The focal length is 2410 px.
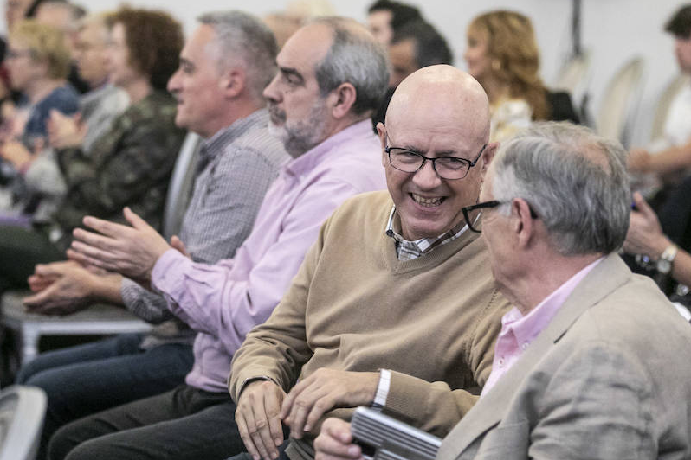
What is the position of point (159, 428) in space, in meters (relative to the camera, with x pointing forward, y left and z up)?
(4.92, 0.38, -0.40)

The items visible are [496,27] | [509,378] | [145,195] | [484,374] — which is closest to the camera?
[509,378]

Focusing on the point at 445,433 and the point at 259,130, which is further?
the point at 259,130

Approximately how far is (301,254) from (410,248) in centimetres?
78

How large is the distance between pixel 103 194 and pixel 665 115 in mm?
5806

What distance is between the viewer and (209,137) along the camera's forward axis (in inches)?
256

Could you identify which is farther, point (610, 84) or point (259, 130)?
point (610, 84)

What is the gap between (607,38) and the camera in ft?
49.0

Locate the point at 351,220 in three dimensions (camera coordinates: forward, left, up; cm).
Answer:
(452, -1, 2)

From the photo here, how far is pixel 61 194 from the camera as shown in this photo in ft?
27.4

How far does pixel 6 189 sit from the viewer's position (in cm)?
1029

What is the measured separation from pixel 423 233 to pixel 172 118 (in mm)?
3087

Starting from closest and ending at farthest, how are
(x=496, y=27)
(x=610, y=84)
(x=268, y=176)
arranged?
(x=268, y=176), (x=496, y=27), (x=610, y=84)

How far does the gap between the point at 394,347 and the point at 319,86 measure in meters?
1.44

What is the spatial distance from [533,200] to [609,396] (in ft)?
1.43

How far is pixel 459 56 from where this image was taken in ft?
49.7

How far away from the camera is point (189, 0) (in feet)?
48.6

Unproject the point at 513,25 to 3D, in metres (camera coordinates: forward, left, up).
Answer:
(8.69, -0.61, 0.74)

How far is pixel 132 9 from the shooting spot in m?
8.56

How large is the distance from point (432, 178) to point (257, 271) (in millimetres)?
919

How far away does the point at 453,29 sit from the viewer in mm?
14910

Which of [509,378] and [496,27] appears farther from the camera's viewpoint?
[496,27]

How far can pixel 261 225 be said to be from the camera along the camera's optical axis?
529 centimetres
